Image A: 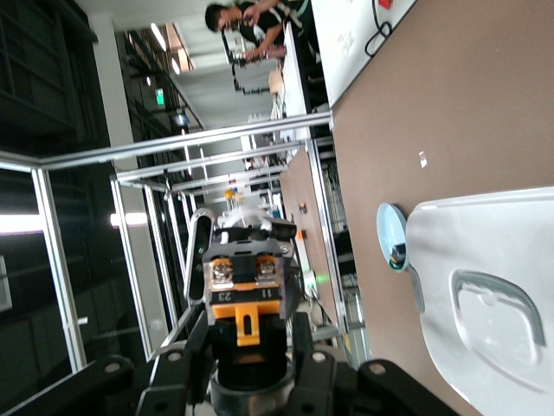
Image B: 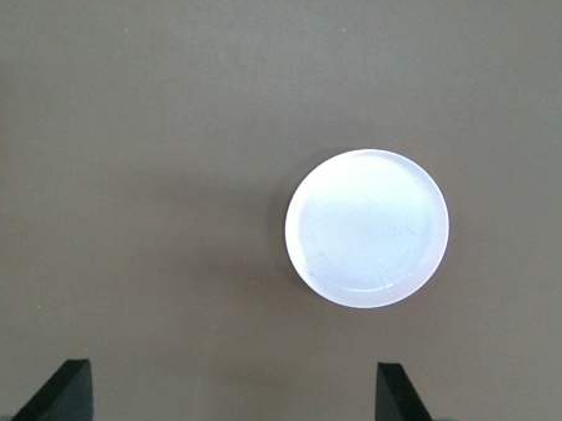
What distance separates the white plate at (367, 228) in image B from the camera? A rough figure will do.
567 mm
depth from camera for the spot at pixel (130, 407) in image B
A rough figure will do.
623 mm
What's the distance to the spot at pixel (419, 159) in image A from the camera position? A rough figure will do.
715 mm
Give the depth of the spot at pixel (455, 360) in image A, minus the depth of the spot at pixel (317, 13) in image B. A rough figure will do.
-141 mm
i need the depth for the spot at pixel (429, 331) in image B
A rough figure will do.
596 mm
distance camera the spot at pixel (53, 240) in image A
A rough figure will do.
1276 mm
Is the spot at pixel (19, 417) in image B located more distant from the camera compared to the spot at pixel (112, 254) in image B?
no
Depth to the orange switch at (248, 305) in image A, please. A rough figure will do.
128 mm
